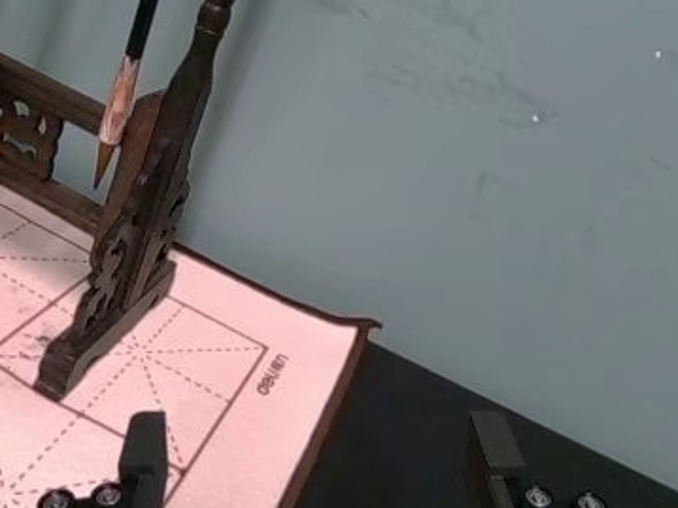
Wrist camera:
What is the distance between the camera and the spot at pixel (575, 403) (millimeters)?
430mm.

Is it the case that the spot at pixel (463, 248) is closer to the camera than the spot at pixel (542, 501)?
No.

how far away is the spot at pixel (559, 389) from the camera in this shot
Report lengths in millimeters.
429mm.

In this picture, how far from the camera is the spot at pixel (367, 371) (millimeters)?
400mm.

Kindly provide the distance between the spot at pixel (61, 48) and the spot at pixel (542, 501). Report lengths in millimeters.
368mm.

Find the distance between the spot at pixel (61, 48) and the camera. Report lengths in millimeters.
411mm.

